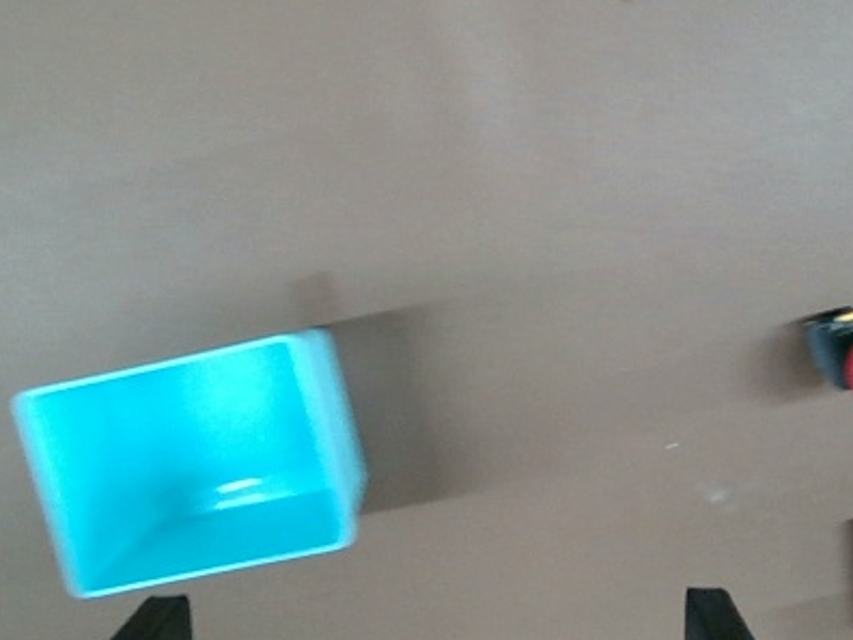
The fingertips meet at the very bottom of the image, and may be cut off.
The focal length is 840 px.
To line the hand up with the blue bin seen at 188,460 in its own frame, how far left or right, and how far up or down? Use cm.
The gripper should go 16.6cm to the left and 5.9cm down.
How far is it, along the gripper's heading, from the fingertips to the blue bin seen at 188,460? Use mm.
307mm along the approach axis.
